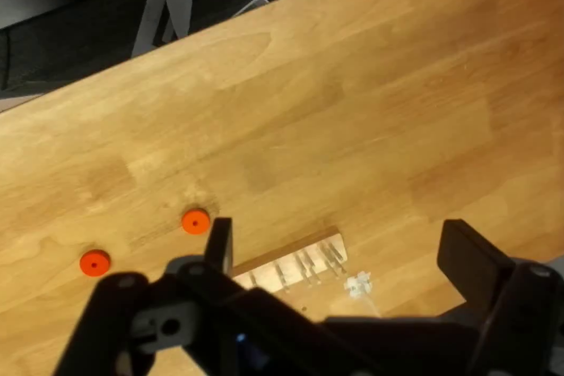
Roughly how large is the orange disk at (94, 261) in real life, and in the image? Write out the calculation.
Actual span: about 3.7 cm
Edge pixels: (94, 249), (94, 276)
Span in pixels = 276 - 249 = 27 px
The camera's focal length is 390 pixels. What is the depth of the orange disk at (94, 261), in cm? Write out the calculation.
Depth = focal length * actual span / span in pixels = 390 * 3.7 / 27 = 53.4 cm
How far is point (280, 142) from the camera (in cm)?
52.4
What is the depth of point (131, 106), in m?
0.463
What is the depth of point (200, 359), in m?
0.111
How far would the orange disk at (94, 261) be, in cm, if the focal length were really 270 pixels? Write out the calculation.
Depth = focal length * actual span / span in pixels = 270 * 3.7 / 27 = 37.0 cm
